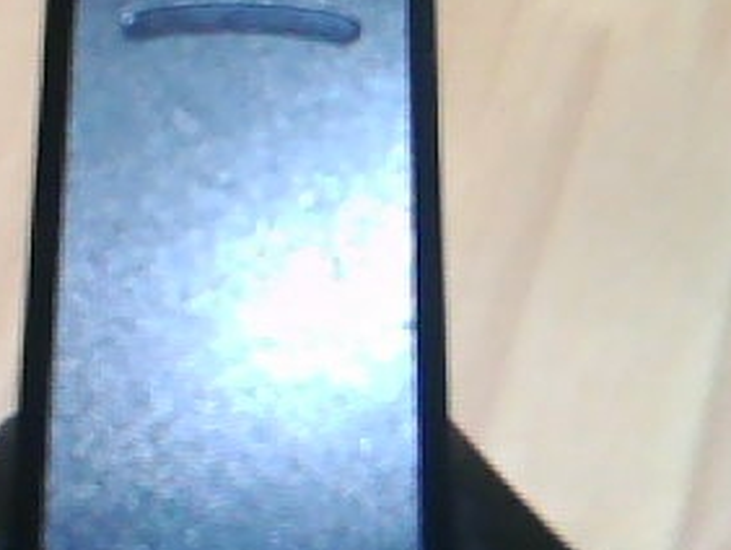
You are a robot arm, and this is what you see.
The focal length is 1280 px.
### Depth reading at the spot at <19, 125>?
33.2 cm

### Is the spot at <164, 496> more distant from the camera than 10 cm? Return a boolean.
false

### Give the depth of the spot at <117, 530> relative to the camera.
8.3 cm

### Does the spot at <156, 374> or the spot at <493, 411> sit farther from the camera?
the spot at <493, 411>

### What depth does the camera see the spot at <540, 141> at?
35.6 cm

